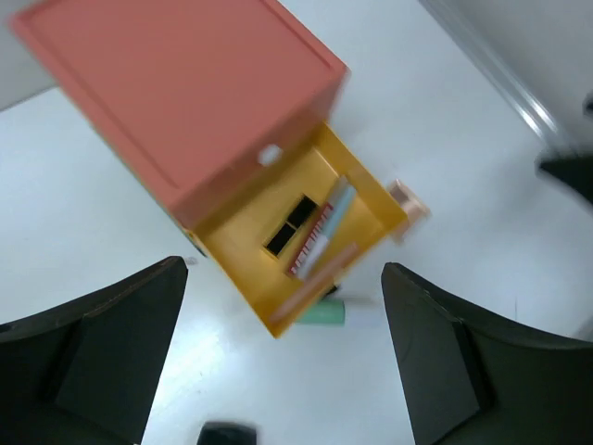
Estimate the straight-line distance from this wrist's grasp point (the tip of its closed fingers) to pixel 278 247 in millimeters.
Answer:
236

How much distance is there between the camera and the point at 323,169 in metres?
0.432

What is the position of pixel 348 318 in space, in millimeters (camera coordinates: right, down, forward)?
(67, 118, 466)

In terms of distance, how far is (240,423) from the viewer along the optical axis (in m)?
0.423

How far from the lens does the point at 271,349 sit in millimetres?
448

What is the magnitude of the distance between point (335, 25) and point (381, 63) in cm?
9.7

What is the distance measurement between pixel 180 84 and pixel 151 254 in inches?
9.81

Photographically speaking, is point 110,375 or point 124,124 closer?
point 110,375

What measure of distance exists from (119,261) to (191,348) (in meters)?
0.140

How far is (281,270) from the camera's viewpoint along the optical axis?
399 mm

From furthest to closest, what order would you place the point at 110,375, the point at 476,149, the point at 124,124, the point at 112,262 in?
the point at 476,149 → the point at 112,262 → the point at 124,124 → the point at 110,375

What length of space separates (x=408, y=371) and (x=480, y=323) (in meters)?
0.042

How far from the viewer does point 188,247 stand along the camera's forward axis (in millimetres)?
467

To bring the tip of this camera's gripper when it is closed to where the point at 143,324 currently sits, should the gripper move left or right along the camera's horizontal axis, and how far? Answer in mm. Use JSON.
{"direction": "left", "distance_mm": 41}

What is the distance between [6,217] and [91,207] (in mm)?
101

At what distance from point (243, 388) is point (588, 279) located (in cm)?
50.8

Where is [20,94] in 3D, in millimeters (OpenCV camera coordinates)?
(-366, -175, 478)

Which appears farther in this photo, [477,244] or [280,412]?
[477,244]

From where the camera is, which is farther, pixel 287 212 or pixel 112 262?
pixel 112 262

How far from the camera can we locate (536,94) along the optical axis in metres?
0.622

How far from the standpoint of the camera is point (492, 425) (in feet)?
0.226

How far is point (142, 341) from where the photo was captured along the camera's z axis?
0.362 feet

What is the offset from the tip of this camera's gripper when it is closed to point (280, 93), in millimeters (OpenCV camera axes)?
(-7, -122, 139)

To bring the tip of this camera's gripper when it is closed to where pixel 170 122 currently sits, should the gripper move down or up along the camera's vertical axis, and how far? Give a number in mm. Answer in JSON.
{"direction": "up", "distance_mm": 94}

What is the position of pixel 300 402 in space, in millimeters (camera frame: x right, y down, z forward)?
(5, 213, 436)

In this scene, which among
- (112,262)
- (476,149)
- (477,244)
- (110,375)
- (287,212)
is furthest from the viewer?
(476,149)

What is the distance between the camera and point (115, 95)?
27.1 cm
